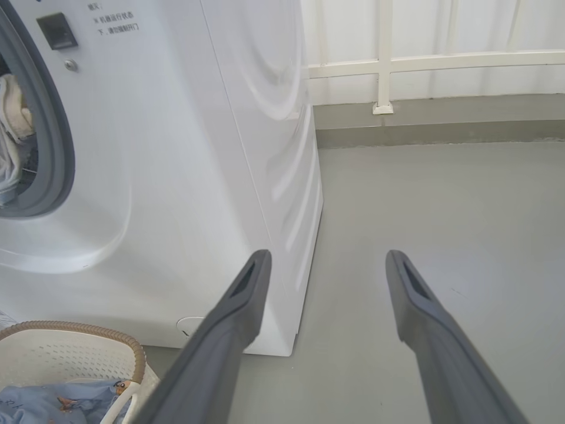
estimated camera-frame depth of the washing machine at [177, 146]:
22 cm
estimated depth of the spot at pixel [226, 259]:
30 cm
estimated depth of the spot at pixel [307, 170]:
53 cm
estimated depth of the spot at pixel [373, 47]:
83 cm
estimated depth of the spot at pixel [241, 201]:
27 cm
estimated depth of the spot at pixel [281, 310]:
38 cm
